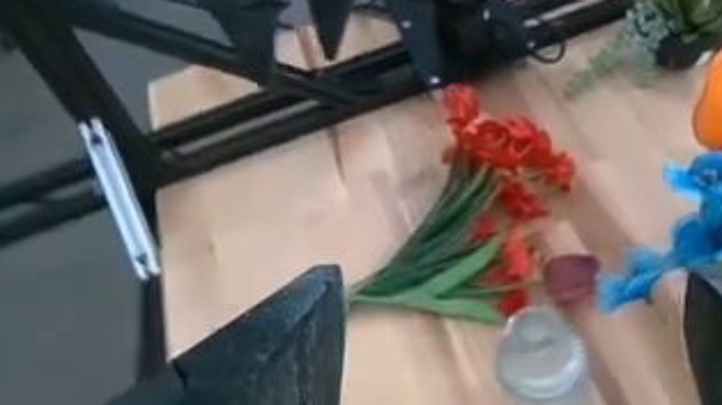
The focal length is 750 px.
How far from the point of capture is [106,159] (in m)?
0.734

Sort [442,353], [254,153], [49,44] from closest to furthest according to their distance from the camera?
[442,353] < [49,44] < [254,153]

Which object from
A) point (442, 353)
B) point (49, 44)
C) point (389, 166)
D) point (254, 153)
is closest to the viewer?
point (442, 353)

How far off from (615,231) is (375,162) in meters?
0.247

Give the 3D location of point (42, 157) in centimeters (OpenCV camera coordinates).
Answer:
(-97.5, -14.4, 244.9)

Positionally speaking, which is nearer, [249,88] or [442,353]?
[442,353]

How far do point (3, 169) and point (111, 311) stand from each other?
33.58 inches

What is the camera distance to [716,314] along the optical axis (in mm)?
89

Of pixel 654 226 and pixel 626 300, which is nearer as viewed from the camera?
pixel 626 300

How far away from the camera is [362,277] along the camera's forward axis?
26.10 inches

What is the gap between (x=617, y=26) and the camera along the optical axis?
773 mm

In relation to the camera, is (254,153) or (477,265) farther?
(254,153)

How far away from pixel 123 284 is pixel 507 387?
160.6 centimetres

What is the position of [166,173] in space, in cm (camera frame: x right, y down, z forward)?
(-19.7, -3.1, 80.3)

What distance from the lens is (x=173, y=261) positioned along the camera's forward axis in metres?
0.739

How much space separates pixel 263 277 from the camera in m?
0.695

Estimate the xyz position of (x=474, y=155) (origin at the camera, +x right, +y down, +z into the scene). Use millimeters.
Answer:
(105, -43, 672)

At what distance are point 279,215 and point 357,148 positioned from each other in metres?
0.104

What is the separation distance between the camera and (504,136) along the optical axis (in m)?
0.667

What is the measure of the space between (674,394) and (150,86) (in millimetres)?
696

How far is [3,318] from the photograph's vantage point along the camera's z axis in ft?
6.473

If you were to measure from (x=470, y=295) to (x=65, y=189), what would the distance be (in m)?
0.461

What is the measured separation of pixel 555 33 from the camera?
77.6cm
